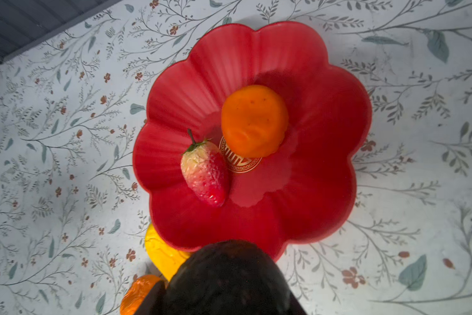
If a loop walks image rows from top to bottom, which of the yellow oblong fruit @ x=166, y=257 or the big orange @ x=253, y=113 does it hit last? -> the yellow oblong fruit
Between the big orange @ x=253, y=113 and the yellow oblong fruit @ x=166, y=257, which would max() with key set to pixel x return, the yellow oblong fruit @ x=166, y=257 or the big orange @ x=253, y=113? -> the big orange
